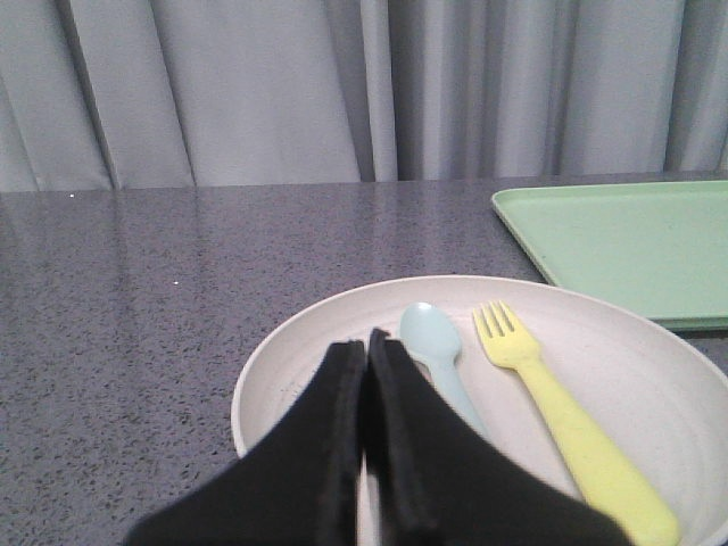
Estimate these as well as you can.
is the point at [264, 92] nearer to camera compared to the point at [489, 485]
Format: JSON
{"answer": false}
Compared to the point at [234, 366], how much farther from the lens is the point at [501, 237], in m? Format: JSON
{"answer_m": 0.167}
Which is closer: the point at [329, 513], the point at [92, 487]? Format: JSON
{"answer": "point at [329, 513]"}
